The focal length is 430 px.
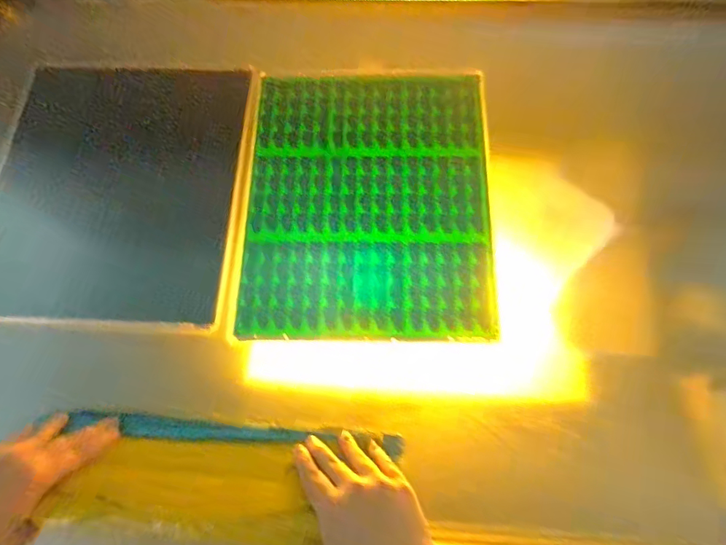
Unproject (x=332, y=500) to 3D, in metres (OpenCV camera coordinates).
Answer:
(-0.027, 0.198, 0.375)

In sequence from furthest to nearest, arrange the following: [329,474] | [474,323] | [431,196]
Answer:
[431,196] > [474,323] > [329,474]

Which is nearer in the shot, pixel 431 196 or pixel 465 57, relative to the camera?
pixel 431 196

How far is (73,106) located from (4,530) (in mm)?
608

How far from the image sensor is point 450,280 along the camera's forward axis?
0.544m

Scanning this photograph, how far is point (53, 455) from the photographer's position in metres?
0.405

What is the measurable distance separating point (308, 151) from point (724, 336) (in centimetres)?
71.8

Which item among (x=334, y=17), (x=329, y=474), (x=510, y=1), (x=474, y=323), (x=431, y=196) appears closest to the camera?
(x=329, y=474)

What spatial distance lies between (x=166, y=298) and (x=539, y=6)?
2.793ft

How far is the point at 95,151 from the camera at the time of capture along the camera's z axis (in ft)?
2.456

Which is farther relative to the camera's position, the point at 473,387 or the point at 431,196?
the point at 473,387

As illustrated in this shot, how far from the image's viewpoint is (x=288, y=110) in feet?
2.049

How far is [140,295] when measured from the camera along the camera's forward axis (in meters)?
0.860

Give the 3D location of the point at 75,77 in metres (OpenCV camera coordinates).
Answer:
(-0.456, -0.309, 0.685)

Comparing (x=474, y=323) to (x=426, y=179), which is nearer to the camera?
(x=474, y=323)

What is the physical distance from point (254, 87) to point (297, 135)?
10.6 cm

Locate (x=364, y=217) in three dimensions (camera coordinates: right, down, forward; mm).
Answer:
(1, -73, 572)

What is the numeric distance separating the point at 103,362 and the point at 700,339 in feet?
3.020

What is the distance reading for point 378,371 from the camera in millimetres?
766

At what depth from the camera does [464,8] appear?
708mm

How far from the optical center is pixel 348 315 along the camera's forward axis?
1.754 ft

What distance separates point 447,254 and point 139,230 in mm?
619

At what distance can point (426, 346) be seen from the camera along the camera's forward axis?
30.45 inches
